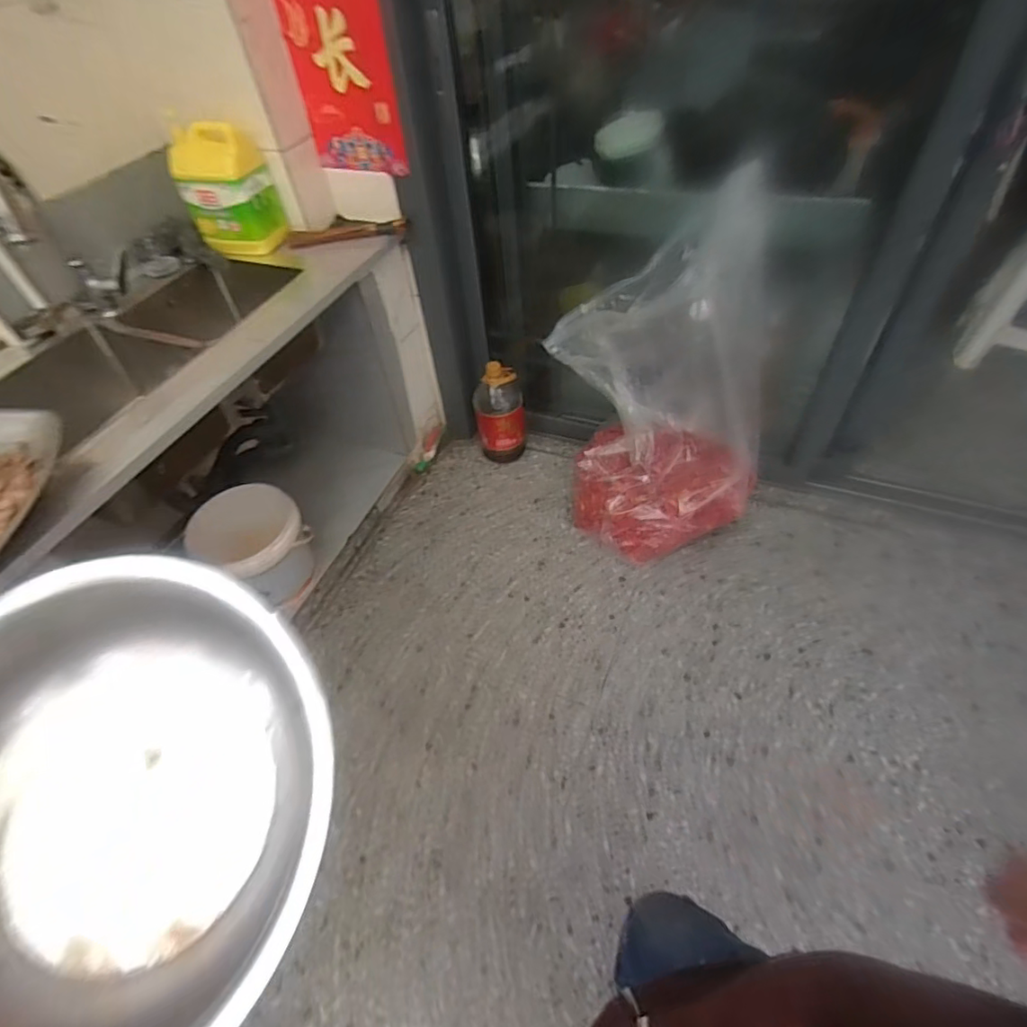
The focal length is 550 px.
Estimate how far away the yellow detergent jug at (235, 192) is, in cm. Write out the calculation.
Edges: (197, 122), (260, 263)
Physical span ≈ 39.0 cm
Span in the image = √((260 - 197)² + (263 - 122)²) = 154 px
Distance from the camera = focal length × physical span / span in the image = 550 × 39.0 / 154 = 139.3 cm
